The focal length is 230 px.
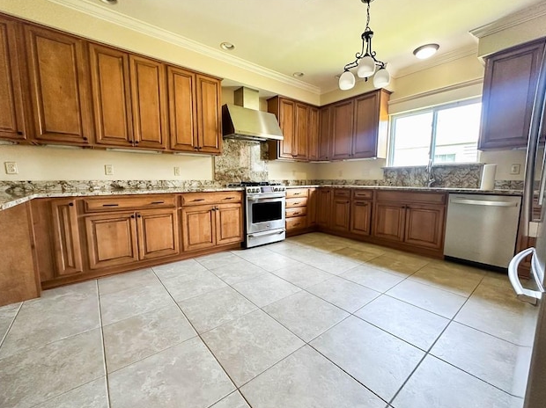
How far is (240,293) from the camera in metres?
2.07

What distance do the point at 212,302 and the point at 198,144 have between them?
2129 millimetres

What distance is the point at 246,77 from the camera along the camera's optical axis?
11.8 feet

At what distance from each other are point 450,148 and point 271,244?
299 centimetres

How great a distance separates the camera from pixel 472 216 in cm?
269

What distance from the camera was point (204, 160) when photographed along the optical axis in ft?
11.7

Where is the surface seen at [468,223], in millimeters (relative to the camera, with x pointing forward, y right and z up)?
(2724, 2306, -234)

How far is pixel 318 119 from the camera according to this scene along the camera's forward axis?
186 inches

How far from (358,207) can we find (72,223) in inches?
147

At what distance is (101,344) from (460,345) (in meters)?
2.25

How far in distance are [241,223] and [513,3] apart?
3.76 m

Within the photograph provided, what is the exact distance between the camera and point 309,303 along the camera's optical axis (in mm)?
1896

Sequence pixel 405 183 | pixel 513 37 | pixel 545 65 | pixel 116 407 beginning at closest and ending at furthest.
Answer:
pixel 545 65 → pixel 116 407 → pixel 513 37 → pixel 405 183

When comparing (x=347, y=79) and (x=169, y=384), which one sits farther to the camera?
(x=347, y=79)

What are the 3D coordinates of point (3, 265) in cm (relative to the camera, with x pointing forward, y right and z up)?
(188, -220, -51)

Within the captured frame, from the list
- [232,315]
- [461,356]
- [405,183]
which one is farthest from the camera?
[405,183]

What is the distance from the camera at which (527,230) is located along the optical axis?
0.91m

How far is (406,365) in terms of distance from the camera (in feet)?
4.19

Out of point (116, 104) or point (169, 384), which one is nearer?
point (169, 384)

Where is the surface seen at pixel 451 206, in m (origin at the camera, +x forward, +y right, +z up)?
(2.83, 2.19, -0.03)

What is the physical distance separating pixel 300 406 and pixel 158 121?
10.00ft

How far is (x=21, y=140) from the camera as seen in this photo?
2.16 meters

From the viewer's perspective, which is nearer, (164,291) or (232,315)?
(232,315)
